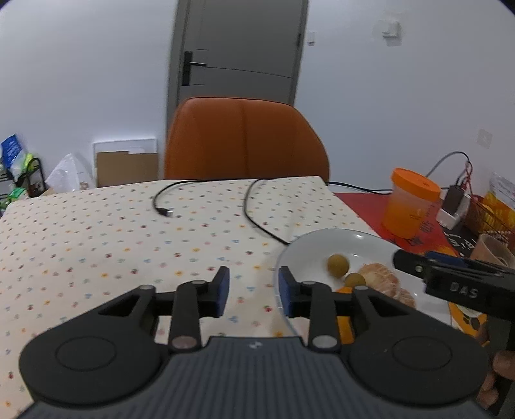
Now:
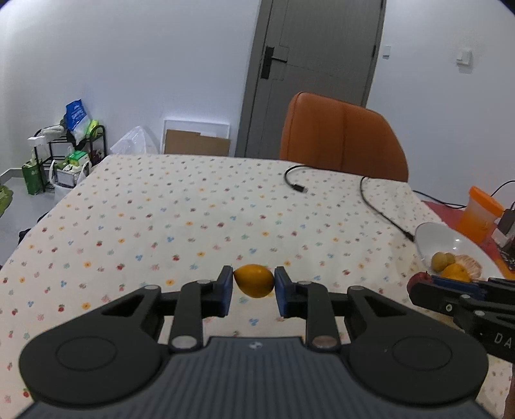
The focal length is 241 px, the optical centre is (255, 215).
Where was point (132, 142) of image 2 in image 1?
[64, 172]
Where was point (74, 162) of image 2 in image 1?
[14, 200]
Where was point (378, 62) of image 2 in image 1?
[304, 50]
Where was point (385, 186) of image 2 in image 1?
[285, 186]
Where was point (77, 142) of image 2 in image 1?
[16, 179]
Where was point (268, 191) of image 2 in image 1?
[127, 223]
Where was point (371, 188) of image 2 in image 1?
[264, 193]
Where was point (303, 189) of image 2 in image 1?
[167, 213]
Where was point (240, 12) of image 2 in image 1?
[156, 21]
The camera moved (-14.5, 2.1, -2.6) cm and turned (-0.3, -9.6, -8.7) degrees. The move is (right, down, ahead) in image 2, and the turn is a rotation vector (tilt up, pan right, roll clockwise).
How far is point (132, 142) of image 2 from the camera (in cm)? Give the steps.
In image 1: (64, 172)
Lens distortion: too large to triangulate
Depth by eye ~ 128.6 cm
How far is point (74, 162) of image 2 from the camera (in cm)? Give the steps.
In image 1: (14, 200)
Lens distortion: too large to triangulate
Depth by eye ~ 113.6 cm
